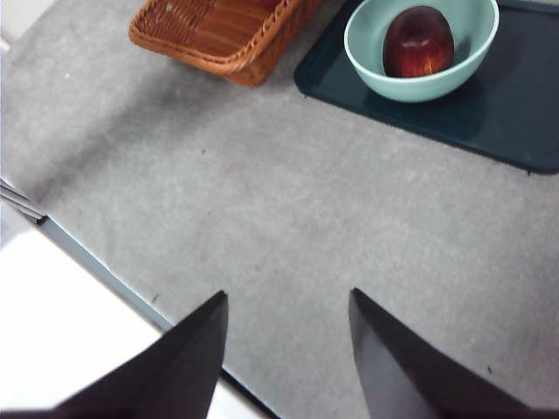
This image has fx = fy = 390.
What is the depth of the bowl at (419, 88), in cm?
29.5
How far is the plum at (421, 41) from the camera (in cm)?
31.1
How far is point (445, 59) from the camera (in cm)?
31.9
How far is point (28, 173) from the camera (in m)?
0.50
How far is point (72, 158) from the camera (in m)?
0.48
